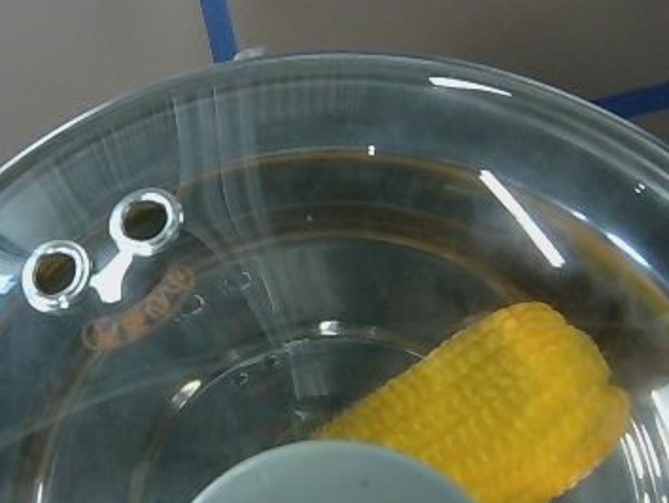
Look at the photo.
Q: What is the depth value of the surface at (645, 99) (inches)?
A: 13.2 in
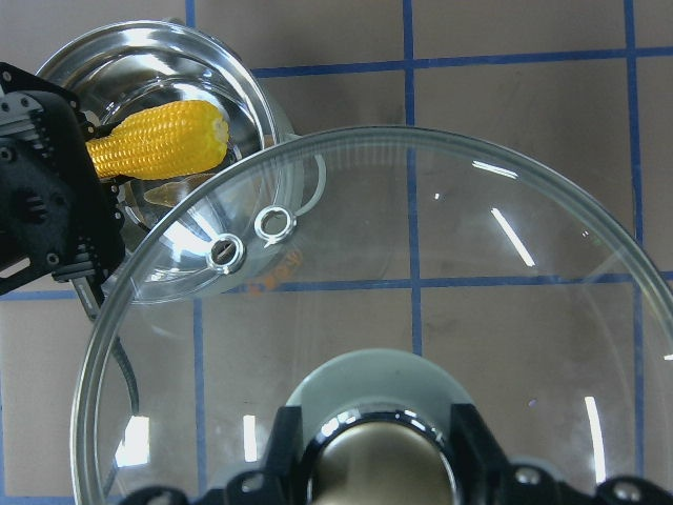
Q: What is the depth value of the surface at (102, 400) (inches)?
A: 8.1 in
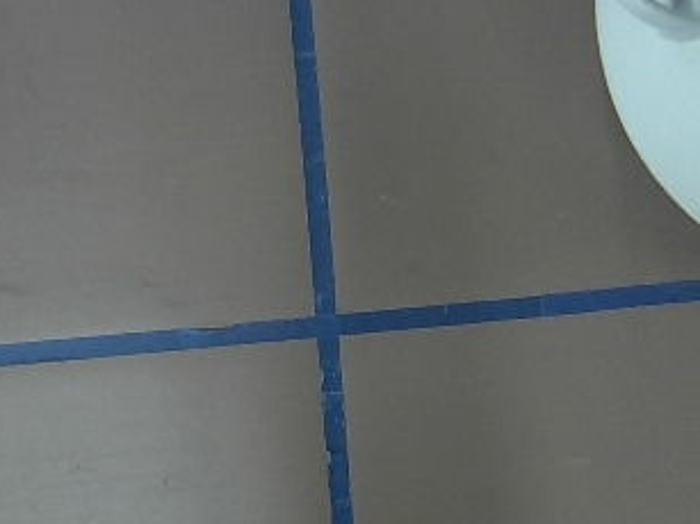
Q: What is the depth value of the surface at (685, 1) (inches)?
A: 14.5 in
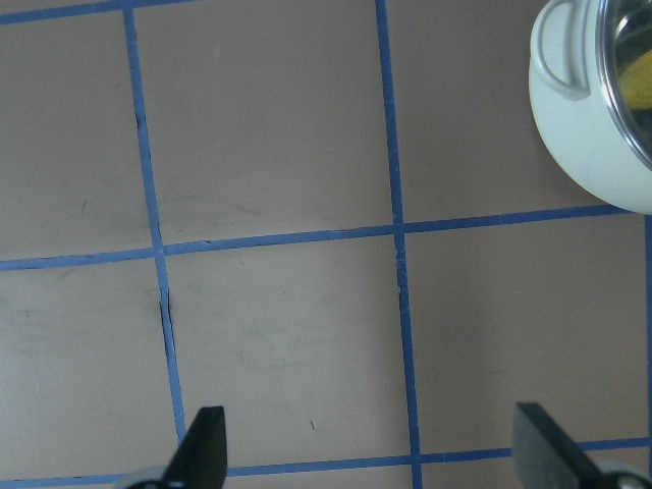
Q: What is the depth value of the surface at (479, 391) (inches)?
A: 18.6 in
